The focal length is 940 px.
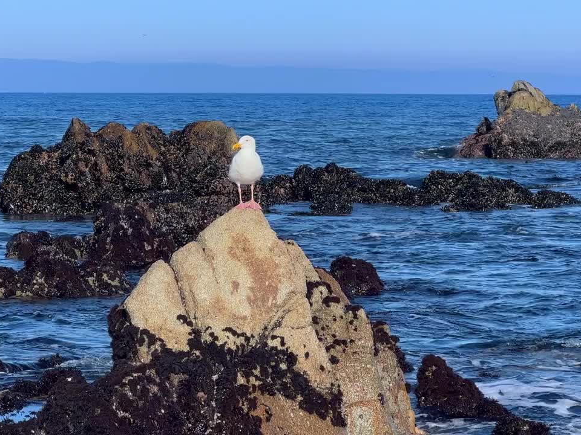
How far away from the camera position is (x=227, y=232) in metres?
8.63

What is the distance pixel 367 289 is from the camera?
15.7 metres

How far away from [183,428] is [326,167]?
901 inches

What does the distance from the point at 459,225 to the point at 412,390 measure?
1381 cm

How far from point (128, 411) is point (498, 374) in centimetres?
562

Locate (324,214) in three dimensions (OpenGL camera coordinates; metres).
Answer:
(0.94, 0.09, -25.73)

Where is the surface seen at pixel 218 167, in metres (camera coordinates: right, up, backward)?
(-2.13, 1.49, -27.52)

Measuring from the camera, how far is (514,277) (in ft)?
57.9

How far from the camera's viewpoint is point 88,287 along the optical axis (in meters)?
15.2

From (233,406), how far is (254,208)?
204 cm

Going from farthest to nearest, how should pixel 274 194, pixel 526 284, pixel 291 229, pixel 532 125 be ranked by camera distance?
pixel 532 125 > pixel 274 194 > pixel 291 229 > pixel 526 284

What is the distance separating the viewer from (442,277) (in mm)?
17540

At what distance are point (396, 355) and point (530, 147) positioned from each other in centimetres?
3591

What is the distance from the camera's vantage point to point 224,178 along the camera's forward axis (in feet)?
89.1

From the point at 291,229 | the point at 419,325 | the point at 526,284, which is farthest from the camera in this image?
the point at 291,229

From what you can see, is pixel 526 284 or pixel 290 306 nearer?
pixel 290 306

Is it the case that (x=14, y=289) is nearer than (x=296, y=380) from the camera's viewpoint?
No

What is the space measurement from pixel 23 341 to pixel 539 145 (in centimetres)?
3551

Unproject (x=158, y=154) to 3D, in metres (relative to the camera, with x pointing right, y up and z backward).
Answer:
(-3.89, 1.84, -27.44)

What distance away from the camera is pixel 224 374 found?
7.95 metres

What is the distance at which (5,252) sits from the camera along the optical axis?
19.2 meters

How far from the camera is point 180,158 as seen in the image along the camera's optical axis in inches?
1087

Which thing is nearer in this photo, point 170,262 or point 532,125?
point 170,262
